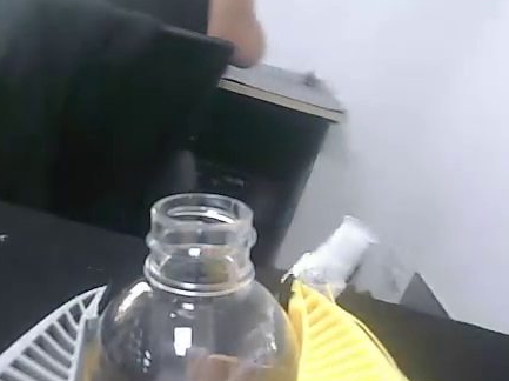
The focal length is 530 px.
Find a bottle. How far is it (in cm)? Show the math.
Location: (193, 358)
Edges: (96, 341), (295, 341)
Size in the image = 295 - 96 = 199 px
Physical size ~ 4.0 cm
Distance = focal length * physical size / size in the image = 530 * 4.0 / 199 = 10.7 cm
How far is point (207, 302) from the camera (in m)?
0.105
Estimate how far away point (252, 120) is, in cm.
145.8
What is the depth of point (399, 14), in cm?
136.1
